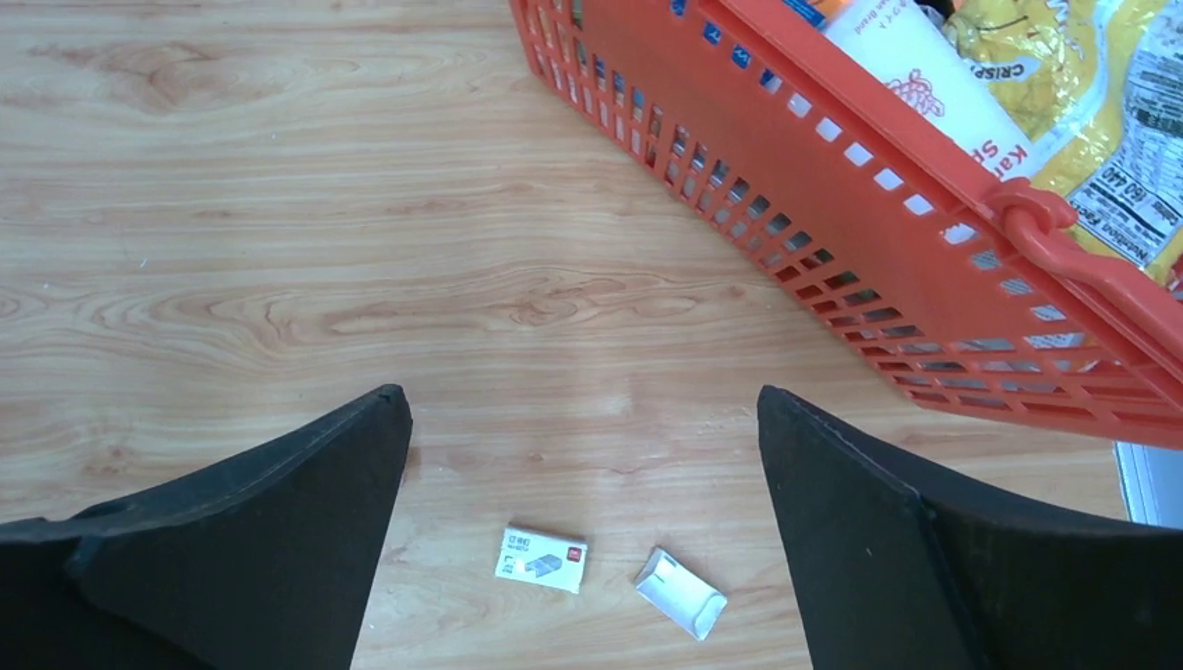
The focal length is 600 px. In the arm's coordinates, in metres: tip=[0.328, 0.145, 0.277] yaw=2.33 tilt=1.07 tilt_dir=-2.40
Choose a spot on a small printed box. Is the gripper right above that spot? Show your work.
Small printed box: pixel (544, 559)
Where the gripper would land: (565, 433)
Offset right in the image ≈ -0.012 m
Offset up in the image ≈ -0.078 m
Image right, in the arm's axes = (cos(yaw), sin(yaw)) = (cos(2.33), sin(2.33)) = (-0.688, 0.725)
Image up, in the arm's axes = (-sin(yaw), cos(yaw)) = (-0.725, -0.688)
Move = offset right × image right + offset up × image up = -0.012 × (-0.688, 0.725) + (-0.078) × (-0.725, -0.688) = (0.065, 0.045) m
New position = tip + move = (0.328, 0.145) + (0.065, 0.045) = (0.393, 0.190) m
Length of the move = √(0.065² + 0.045²) = 0.079 m
Lined up (within 0.02 m)? 0.079 ≥ 0.02, so no
